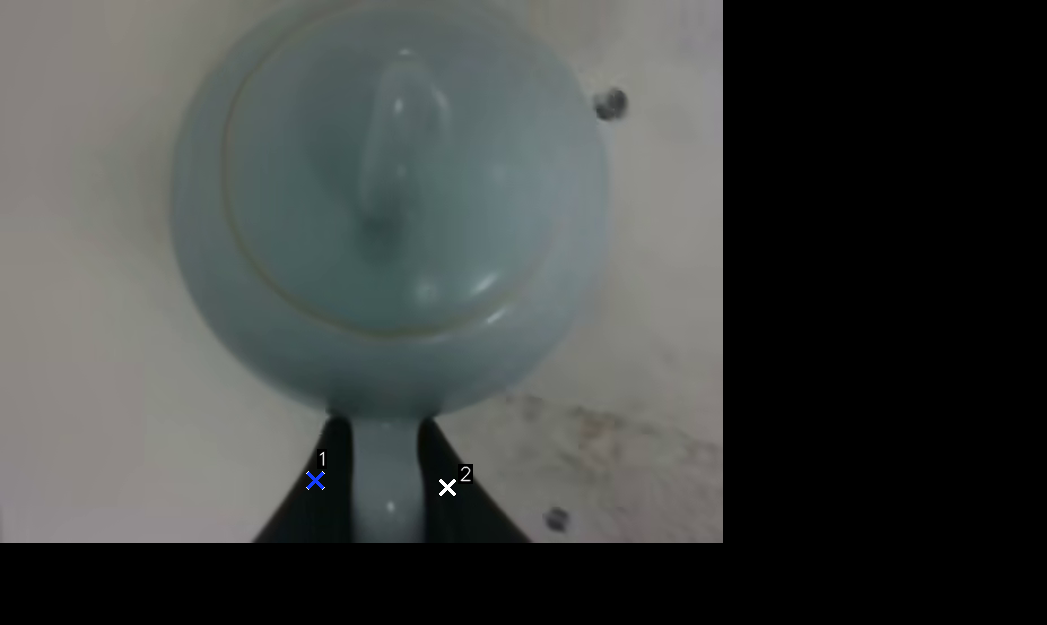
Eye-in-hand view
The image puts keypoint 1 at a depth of 9.7 cm.
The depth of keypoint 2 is 9.5 cm.
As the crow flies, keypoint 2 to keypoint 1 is 1.9 cm.
